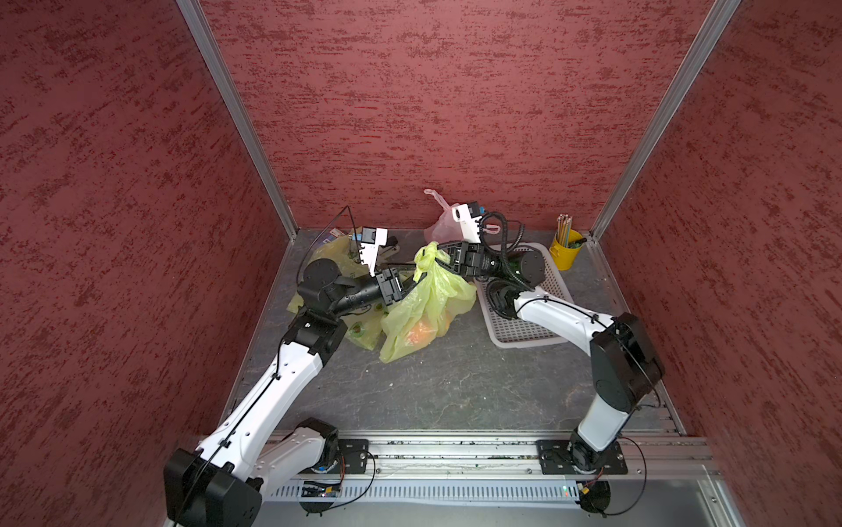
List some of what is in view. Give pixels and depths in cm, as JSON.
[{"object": "yellow pencil cup", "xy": [566, 258], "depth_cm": 107.1}, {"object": "colored pencils bundle", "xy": [564, 221], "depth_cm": 102.4}, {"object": "white slotted cable duct", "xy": [289, 490], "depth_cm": 71.6}]
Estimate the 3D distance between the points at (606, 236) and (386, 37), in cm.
100.0
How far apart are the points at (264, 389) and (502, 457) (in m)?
0.592
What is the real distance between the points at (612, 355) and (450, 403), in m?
0.490
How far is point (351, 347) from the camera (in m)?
0.934
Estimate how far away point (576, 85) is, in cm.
84.9
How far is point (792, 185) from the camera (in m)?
0.595
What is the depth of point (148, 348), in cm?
62.9
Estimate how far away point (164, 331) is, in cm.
66.6
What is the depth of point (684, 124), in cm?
85.2
